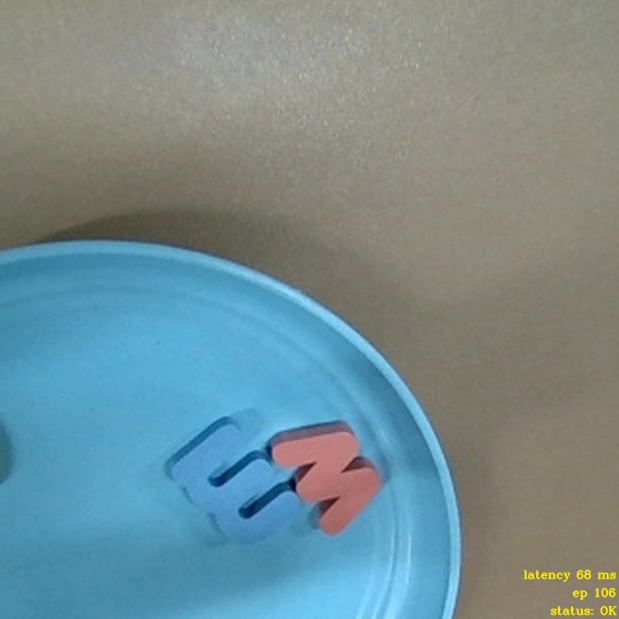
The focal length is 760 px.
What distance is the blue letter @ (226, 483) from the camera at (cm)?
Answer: 22.2cm
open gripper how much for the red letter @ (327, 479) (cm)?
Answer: 2.3cm
